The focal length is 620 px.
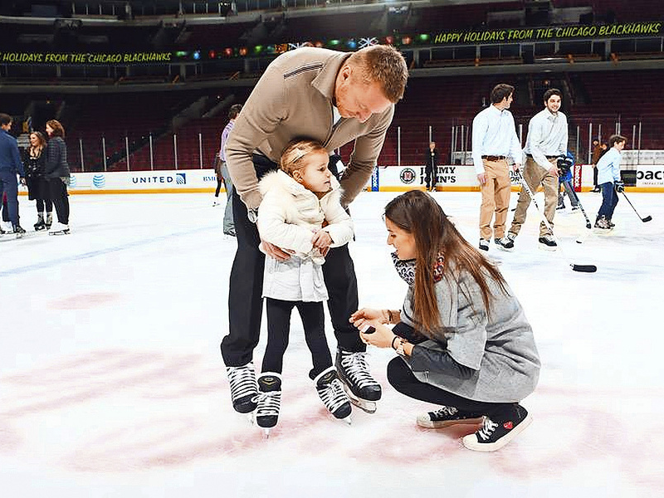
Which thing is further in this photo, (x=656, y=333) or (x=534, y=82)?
(x=534, y=82)

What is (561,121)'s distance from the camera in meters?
5.35

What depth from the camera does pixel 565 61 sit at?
20498 mm

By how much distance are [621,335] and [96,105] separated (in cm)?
2408

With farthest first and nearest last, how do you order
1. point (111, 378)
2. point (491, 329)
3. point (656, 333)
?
point (656, 333) > point (111, 378) > point (491, 329)

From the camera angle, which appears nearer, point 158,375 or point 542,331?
point 158,375

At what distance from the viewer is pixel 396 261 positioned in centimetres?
169

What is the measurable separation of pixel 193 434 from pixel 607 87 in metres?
21.2

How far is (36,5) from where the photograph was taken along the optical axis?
24837 mm

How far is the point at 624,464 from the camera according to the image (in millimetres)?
1538

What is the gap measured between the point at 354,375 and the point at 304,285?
14.7 inches

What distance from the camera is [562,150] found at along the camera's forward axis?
5389 mm

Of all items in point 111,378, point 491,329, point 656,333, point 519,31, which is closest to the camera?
point 491,329

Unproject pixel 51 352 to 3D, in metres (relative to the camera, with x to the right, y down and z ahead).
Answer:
(-1.16, 0.43, 2.59)

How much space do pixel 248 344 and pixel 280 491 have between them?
0.57m

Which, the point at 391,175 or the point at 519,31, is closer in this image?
the point at 391,175

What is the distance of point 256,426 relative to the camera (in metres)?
1.82

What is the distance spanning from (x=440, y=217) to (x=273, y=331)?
24.5 inches

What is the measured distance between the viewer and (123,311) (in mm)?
3262

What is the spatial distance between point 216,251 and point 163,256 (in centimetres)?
44

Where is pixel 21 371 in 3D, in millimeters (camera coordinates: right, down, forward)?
(-1169, 461, 2358)

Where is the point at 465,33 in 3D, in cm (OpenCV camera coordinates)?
(456, -738, 2110)

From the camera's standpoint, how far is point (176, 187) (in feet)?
49.8
